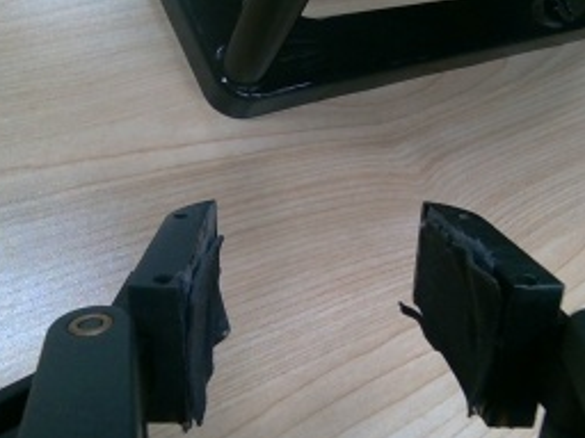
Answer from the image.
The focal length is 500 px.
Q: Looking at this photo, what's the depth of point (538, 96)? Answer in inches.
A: I'd say 9.8in.
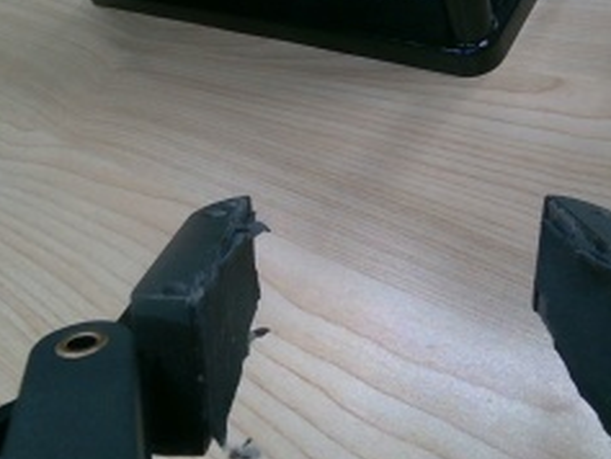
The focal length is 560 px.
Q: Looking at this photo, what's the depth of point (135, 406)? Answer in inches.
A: I'd say 2.4in.
